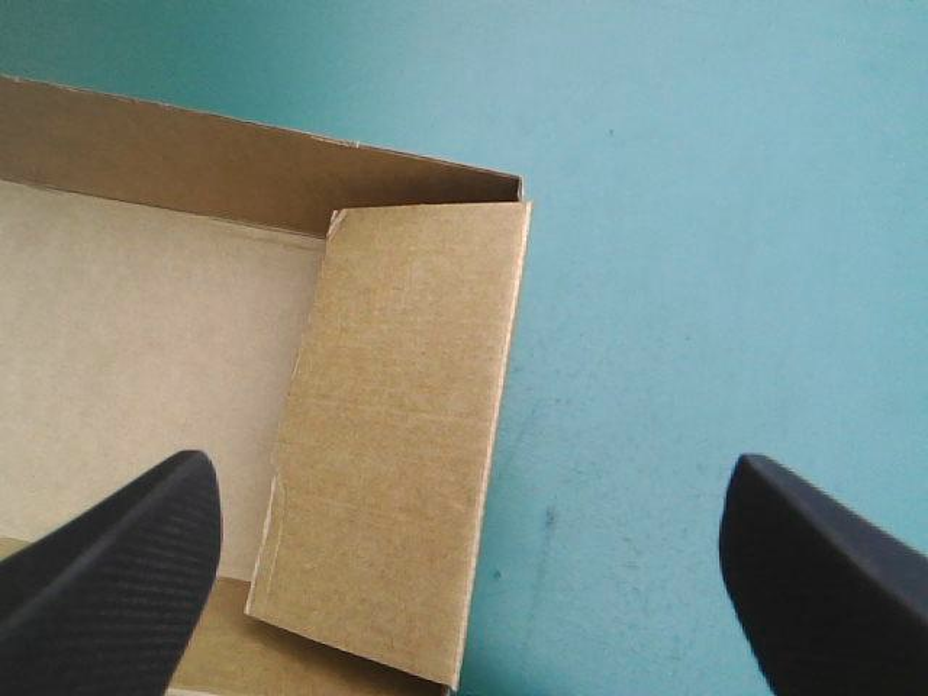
Does the box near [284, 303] appear on the right-hand side relative to the gripper? Write 1 for yes and 0 for no.
Answer:
0
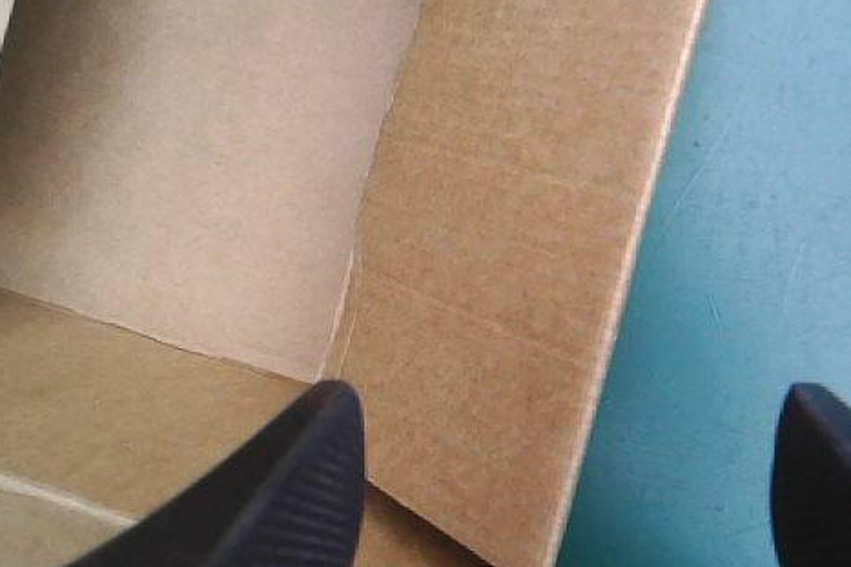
Does the box near [328, 115] appear on the right-hand side relative to the gripper? Write 1 for yes and 0 for no.
Answer:
0
